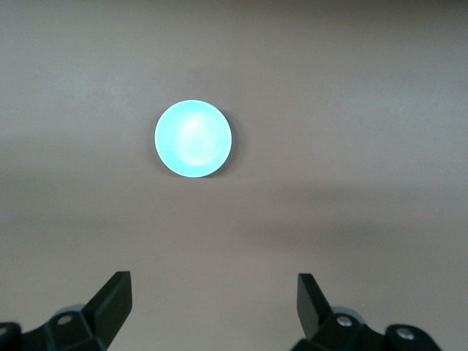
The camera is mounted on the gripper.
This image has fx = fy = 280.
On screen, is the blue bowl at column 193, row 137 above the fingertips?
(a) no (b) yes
b
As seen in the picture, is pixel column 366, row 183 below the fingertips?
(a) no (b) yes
a
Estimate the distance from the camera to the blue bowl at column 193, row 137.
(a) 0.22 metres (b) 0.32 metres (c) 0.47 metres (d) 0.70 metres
c
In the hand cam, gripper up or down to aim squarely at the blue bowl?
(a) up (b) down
a
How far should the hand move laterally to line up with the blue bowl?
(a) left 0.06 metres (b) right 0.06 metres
a
